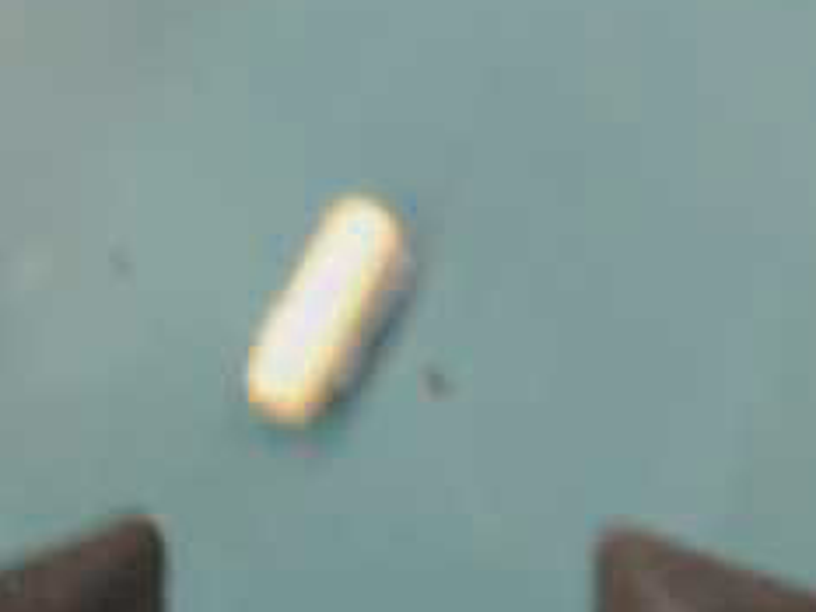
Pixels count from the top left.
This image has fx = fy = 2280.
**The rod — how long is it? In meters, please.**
0.03

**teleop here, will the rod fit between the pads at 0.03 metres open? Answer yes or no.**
Yes

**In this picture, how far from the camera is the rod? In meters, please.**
0.24

